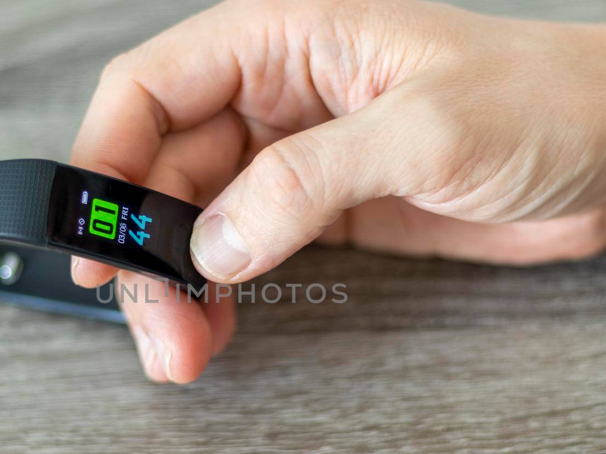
Question: Tell me how far into the scene the spot at 342,422 sits, measured from the camera.
Answer: 9.4 inches

Question: how far is it the wristband tracker module @ 48,215 to the black digital screen @ 121,225
Answer: 0.8 inches

Question: Estimate, in the real 3D scene, the distance from the spot at 342,422 to the spot at 101,410.
Answer: 2.9 inches

